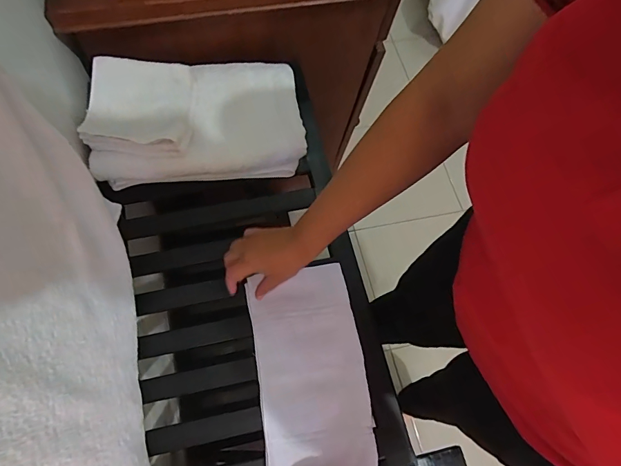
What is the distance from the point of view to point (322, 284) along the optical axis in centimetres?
60.9

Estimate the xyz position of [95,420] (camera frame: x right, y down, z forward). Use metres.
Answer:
(-0.197, 0.172, 0.337)

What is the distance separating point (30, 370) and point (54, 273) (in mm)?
117

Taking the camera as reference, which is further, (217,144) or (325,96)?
(325,96)

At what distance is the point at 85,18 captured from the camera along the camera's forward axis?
563 mm

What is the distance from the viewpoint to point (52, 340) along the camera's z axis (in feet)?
1.013

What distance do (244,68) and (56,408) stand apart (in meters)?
0.599

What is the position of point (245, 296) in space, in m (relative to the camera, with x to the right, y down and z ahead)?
(-0.100, 0.096, 0.583)

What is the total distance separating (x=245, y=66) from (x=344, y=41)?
0.205m

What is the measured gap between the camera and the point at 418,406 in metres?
1.012

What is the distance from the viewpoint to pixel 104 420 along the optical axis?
358 mm

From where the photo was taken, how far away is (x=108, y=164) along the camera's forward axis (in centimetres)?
60.0

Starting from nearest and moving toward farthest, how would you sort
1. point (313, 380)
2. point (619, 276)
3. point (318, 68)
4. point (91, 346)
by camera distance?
point (619, 276)
point (91, 346)
point (313, 380)
point (318, 68)

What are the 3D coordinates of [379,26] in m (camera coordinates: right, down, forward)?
(0.126, -0.385, 0.753)

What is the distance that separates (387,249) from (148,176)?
79.7cm

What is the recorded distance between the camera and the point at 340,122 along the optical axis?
3.254 ft

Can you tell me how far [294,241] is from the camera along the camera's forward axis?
494mm

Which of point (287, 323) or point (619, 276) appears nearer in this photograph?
point (619, 276)

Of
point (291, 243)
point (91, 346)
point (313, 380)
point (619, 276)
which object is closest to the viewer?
point (619, 276)

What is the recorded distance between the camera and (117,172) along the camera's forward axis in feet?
1.999

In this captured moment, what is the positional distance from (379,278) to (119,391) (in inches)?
36.96

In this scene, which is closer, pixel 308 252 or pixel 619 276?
pixel 619 276

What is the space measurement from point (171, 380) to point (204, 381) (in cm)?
4.6
